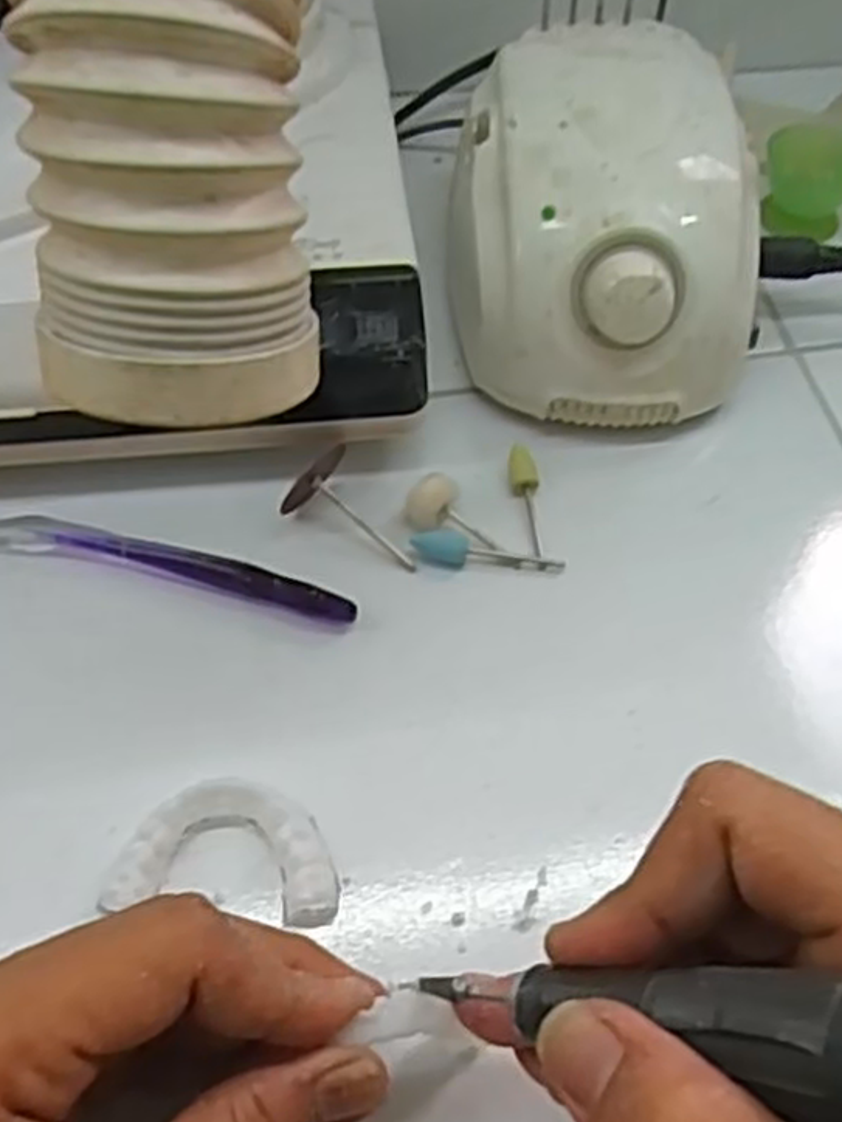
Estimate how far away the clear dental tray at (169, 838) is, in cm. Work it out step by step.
Edge pixels: (103, 881), (340, 903)
Real span ≈ 6.5 cm
Span in pixels = √((340 − 103)² + (903 − 881)²) = 238 px
Focal length ≈ 1060 px
Distance from the camera = focal length × real span ÷ span in pixels = 1060 × 6.5 ÷ 238 = 28.9 cm
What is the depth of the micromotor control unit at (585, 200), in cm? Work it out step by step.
Edge pixels: (603, 23), (603, 427)
Real span ≈ 14.8 cm
Span in pixels = 427 − 23 = 404 px
Distance from the camera = focal length × real span ÷ span in pixels = 1060 × 14.8 ÷ 404 = 38.8 cm
